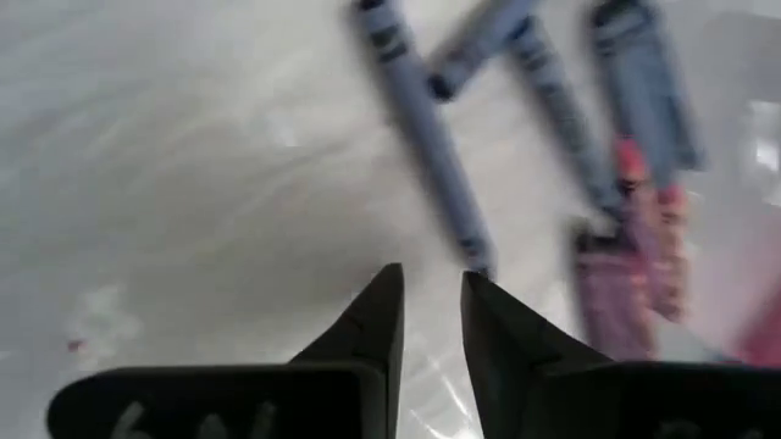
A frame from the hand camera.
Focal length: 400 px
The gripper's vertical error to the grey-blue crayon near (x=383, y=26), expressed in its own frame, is 6.5 centimetres up.
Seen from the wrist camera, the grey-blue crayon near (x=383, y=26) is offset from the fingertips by 1.3 centimetres to the left.
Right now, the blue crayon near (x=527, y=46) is 7.2 centimetres from the gripper tips.
